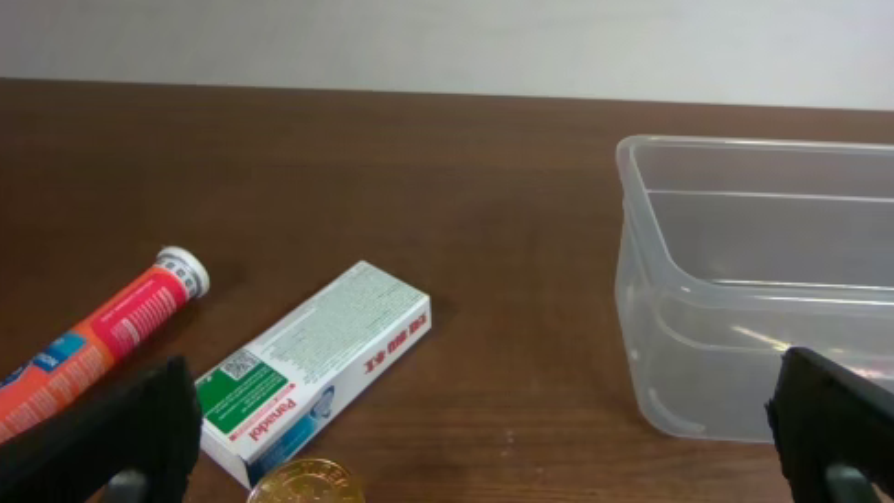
Do you know how far the fingertips are from the box at (x=311, y=366) in cm? A rough figure will do. Format: JSON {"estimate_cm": 21}
